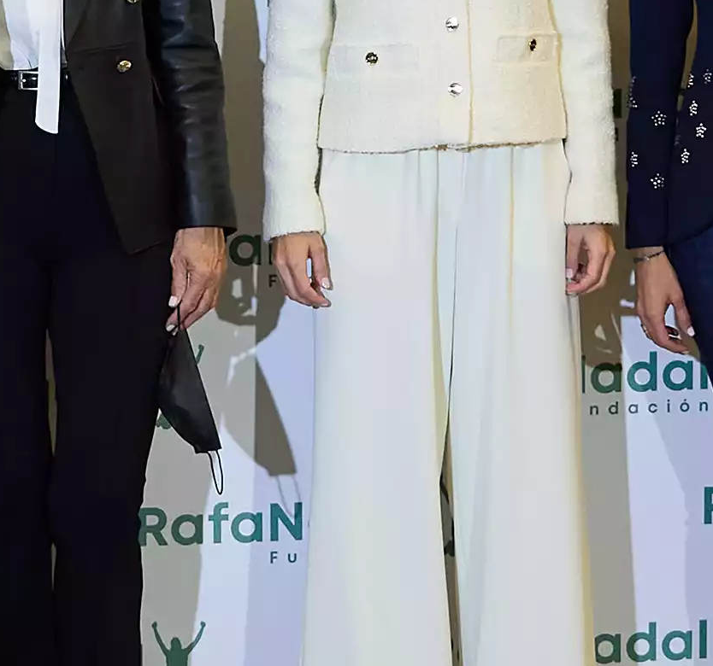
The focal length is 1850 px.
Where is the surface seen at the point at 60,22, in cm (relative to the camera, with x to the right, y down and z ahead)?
(-43, -45, 264)

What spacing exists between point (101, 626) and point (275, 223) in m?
0.67

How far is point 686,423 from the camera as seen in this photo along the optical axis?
11.1 ft

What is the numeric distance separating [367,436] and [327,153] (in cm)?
45

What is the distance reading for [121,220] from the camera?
8.73 ft

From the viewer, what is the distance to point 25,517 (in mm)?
2721

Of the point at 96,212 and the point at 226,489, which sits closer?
the point at 96,212

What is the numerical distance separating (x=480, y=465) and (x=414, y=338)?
0.23 m

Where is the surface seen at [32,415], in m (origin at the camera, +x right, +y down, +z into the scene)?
(-0.48, 0.12, 2.71)

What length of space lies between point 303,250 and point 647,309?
0.59 meters

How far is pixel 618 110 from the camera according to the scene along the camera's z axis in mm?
3318

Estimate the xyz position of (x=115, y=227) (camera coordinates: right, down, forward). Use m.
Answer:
(-0.35, -0.15, 2.68)

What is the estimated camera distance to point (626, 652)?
339 cm

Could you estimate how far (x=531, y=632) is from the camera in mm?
2947

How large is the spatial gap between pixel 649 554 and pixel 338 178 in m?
0.98

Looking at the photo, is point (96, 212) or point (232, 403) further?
point (232, 403)

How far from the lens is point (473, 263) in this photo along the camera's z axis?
289cm

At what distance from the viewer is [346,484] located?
114 inches

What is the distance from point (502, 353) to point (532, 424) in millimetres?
120

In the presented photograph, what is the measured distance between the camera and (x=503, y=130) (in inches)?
112

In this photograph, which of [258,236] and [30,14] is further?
[258,236]
